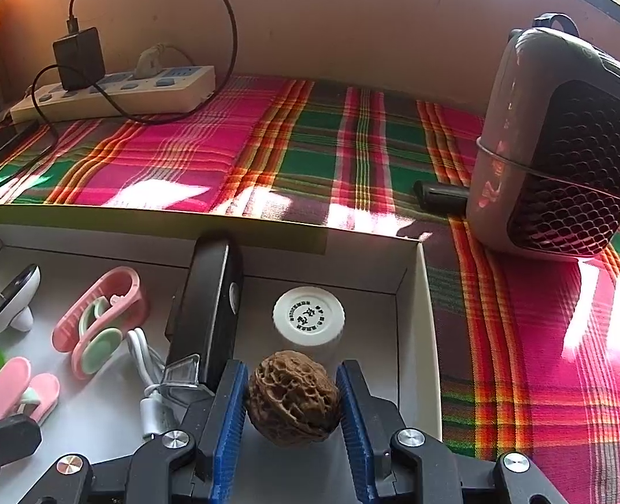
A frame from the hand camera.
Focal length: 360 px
Could you estimate how far the spot at pixel column 326, row 73 is from the camera? In centimetres, please. Round it. Write numbers in words.
Thirty-seven centimetres.

The spot at pixel column 346, row 89 vs the spot at pixel column 385, row 154: is the first one farther from the camera?
Yes.

Estimate the true distance between the spot at pixel column 44, row 87 and the spot at pixel column 326, row 73. In centimetres, please. Round it. Write numbers in words.
Thirty-six centimetres.

Depth to the spot at pixel column 572, row 115, please. In centimetres, please. Round it. Write numbers in words.
Twelve centimetres.

The spot at pixel column 75, row 262 is how far from the spot at pixel column 385, row 154? In centimetres, please. Round it. Write numbers in words.
Twenty-two centimetres.

Okay, the spot at pixel column 44, row 87 versus the spot at pixel column 75, row 262: which one's closer to the camera?
The spot at pixel column 75, row 262.

From the viewpoint of this shot, is the spot at pixel column 149, row 85 under 60 centimetres away?
Yes.

Please determine how far apart the spot at pixel column 149, row 85 and the spot at pixel column 346, row 89 are. In centimetres, please. Round it. Write numbers in words.
Twenty centimetres.

